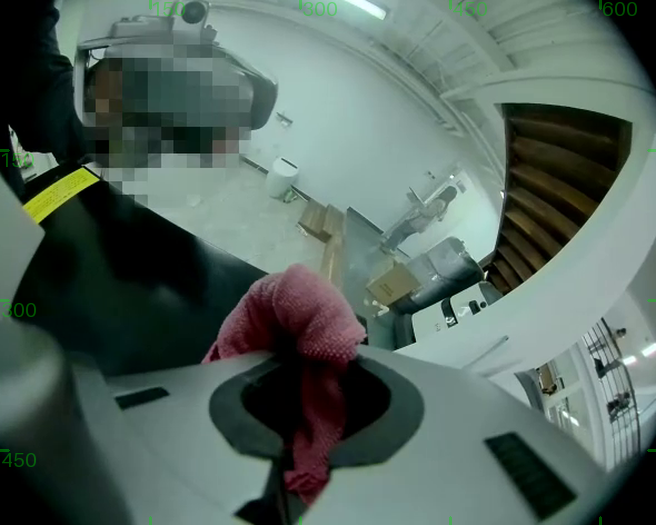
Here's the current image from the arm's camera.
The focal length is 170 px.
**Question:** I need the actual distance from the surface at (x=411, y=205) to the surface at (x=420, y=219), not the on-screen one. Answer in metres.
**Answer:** 0.34 m

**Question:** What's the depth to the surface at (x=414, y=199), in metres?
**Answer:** 2.90 m

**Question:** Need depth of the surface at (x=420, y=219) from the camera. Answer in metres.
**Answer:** 3.06 m

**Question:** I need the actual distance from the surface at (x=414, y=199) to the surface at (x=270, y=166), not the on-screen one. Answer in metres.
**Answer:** 2.75 m

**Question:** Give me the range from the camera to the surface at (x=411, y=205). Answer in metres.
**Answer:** 2.98 m

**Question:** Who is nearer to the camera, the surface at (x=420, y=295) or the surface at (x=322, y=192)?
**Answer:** the surface at (x=420, y=295)

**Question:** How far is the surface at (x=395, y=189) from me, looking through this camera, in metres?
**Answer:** 2.84 m

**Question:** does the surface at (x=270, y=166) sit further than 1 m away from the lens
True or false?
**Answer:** true

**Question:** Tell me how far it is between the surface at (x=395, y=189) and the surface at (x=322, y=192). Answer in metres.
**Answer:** 1.34 m

